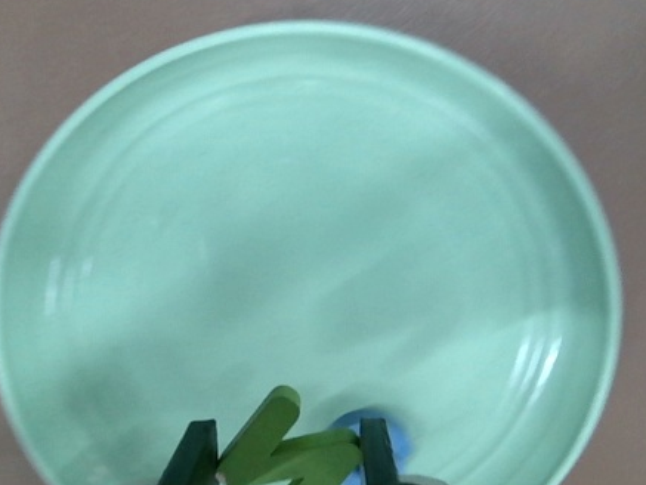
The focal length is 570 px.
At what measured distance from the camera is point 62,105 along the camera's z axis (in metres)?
0.185

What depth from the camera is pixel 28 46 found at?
0.180m

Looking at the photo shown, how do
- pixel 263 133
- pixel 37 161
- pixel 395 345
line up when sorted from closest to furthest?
pixel 37 161 < pixel 263 133 < pixel 395 345

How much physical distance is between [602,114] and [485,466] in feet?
0.427

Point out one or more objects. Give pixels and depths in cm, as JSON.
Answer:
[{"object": "green zigzag letter", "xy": [287, 460], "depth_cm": 14.7}]

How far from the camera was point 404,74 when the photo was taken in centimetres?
16.7

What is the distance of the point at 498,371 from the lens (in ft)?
0.671

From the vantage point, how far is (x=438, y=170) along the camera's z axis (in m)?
0.186

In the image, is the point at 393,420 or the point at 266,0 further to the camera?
the point at 393,420

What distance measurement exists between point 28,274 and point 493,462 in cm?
17.3

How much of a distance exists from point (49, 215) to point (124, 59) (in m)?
0.055

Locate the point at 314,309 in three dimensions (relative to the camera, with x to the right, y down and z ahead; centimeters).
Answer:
(-0.3, 2.3, 20.0)

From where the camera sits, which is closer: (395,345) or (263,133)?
(263,133)

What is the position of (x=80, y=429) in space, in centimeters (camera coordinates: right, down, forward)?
(-8.5, 6.6, 20.0)

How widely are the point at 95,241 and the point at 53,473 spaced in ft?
0.261

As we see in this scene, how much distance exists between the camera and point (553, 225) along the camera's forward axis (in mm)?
181

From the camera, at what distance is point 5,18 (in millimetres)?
178

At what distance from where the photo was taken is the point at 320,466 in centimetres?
14.9
